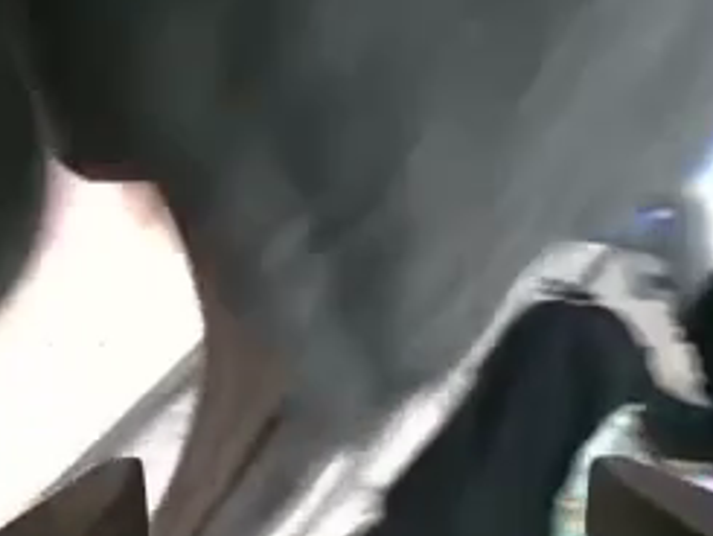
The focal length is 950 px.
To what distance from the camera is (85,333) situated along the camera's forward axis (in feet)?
0.838

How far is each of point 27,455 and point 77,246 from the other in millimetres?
60

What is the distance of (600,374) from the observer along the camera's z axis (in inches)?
32.30

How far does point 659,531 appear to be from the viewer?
91 mm

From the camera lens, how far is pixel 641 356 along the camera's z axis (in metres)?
0.887

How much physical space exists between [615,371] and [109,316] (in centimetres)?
64.7

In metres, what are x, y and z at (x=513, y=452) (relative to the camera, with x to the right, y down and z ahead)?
(0.122, 0.147, 0.751)

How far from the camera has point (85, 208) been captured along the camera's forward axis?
9.60 inches

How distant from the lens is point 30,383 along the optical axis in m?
0.245

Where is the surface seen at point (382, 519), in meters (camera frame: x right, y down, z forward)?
(0.019, 0.200, 0.741)

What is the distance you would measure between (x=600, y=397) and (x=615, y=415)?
18mm

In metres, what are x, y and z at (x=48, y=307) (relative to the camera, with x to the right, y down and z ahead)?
(-0.082, 0.010, 0.243)

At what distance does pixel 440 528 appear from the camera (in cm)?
72.0

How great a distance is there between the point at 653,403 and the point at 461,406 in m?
0.185

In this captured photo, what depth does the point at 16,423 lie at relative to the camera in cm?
24.5

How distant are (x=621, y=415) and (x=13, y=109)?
26.74 inches

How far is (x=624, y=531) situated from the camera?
0.098 m
